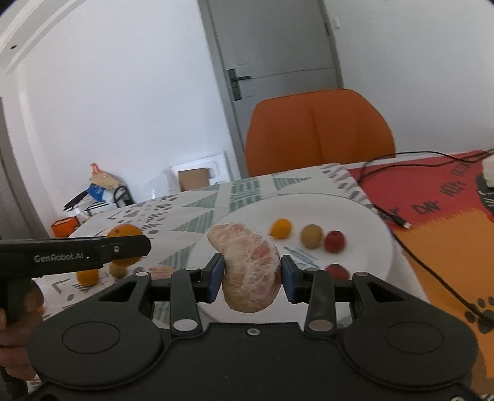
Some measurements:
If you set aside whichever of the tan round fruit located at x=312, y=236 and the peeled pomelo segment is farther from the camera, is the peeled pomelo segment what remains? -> yes
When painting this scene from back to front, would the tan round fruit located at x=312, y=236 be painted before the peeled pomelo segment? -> yes
